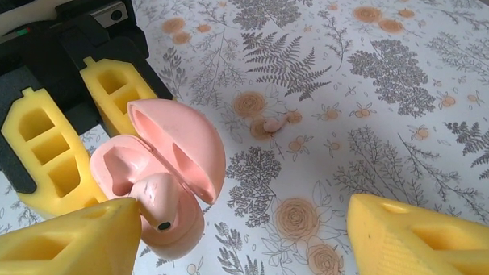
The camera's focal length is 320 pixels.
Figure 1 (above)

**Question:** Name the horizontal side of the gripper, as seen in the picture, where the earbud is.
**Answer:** Left.

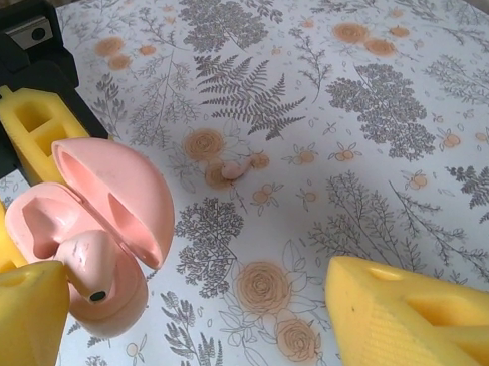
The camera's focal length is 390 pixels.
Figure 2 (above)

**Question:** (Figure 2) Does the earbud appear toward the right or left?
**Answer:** Left.

